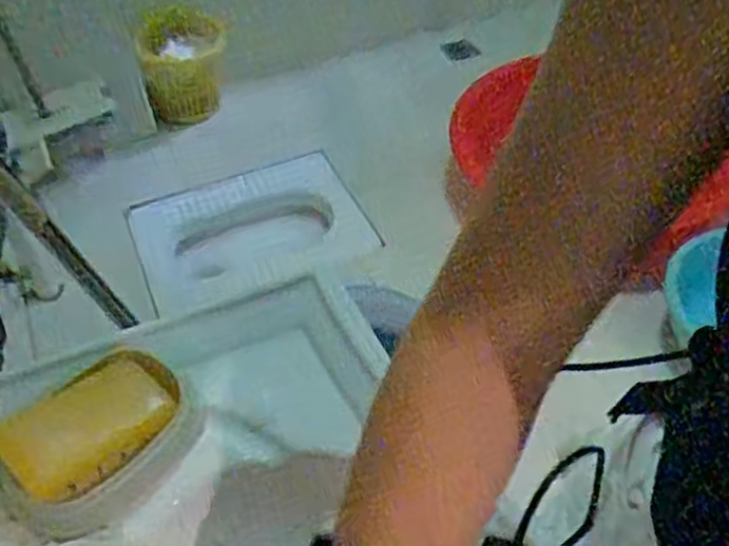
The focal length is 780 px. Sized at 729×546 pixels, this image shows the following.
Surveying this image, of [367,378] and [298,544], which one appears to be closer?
[298,544]

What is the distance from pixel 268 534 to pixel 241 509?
2.6 centimetres

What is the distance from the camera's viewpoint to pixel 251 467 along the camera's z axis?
53.5cm

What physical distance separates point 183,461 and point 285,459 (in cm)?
6.8

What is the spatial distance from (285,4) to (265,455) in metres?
0.295

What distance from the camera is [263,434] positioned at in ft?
1.793

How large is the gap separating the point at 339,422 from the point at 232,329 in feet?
0.370

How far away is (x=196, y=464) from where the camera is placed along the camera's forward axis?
20.78 inches

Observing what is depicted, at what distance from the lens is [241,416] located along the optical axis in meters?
0.554

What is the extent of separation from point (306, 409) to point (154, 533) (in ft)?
0.424

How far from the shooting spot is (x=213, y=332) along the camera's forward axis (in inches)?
23.33

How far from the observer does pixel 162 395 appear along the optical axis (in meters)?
0.543

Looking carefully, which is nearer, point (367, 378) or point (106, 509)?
point (106, 509)

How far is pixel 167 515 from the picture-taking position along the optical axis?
51.2 centimetres

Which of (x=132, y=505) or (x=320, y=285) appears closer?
(x=132, y=505)

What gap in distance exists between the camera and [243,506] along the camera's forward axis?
0.529 meters

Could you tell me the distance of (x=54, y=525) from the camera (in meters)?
0.488

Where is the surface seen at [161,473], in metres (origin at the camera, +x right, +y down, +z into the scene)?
(-0.133, 0.133, 0.520)

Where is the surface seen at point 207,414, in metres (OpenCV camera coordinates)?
(-0.109, 0.099, 0.547)

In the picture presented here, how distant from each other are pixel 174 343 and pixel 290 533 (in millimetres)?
162

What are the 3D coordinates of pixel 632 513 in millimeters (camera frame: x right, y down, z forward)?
(158, 142, 456)
